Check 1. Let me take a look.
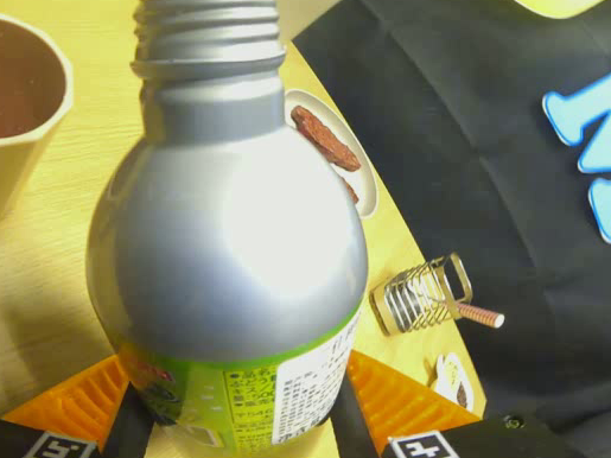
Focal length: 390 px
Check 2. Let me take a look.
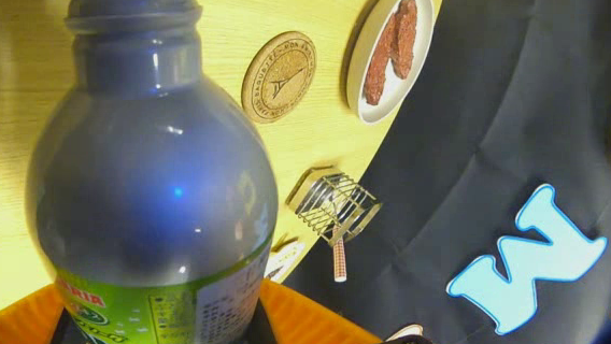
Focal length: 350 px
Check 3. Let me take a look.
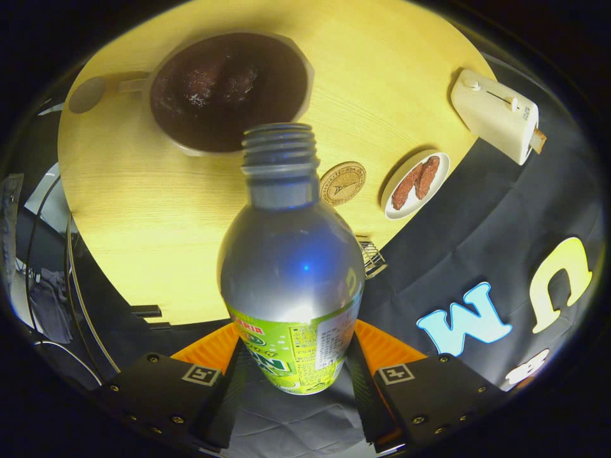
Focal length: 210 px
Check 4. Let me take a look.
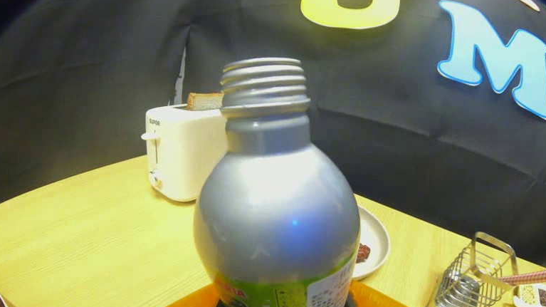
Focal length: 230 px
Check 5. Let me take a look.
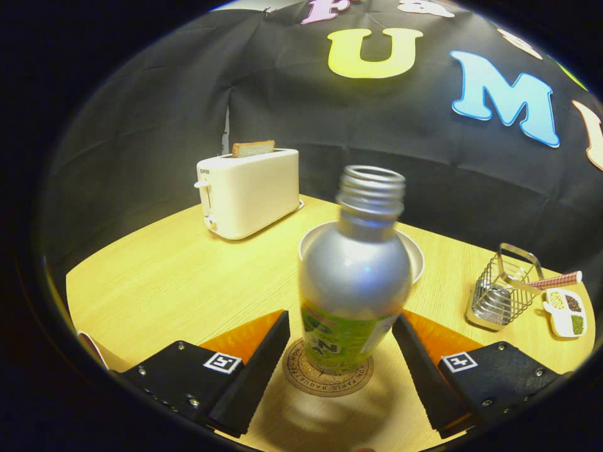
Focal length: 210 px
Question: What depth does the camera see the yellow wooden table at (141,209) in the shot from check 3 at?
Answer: 0.226 m

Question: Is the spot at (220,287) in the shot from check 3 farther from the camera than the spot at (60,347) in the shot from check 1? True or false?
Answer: false

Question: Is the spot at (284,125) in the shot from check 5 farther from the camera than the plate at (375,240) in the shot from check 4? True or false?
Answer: true

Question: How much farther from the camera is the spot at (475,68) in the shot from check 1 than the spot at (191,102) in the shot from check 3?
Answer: 0.494 m

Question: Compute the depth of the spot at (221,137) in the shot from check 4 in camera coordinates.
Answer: 0.416 m

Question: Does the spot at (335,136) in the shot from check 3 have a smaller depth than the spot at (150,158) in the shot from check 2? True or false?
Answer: false

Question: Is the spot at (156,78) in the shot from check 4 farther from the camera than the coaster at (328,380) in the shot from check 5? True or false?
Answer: true

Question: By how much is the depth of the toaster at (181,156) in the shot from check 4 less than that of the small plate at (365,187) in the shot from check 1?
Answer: 0.192 m

